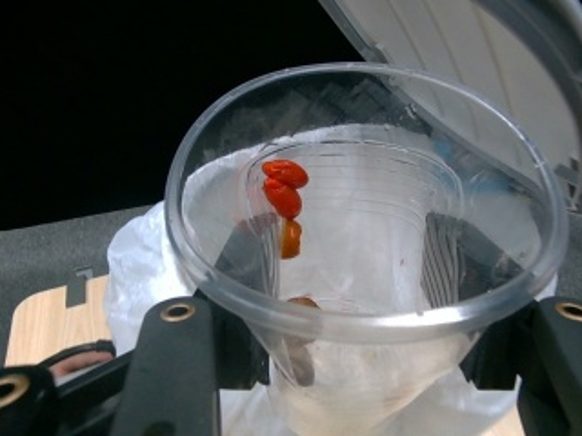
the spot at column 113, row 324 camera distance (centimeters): 25
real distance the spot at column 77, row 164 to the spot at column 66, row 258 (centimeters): 35
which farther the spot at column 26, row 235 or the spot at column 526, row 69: spot at column 26, row 235
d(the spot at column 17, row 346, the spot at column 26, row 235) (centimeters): 118
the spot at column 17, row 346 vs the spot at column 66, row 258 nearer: spot at column 17, row 346
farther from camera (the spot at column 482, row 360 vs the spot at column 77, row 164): spot at column 77, row 164
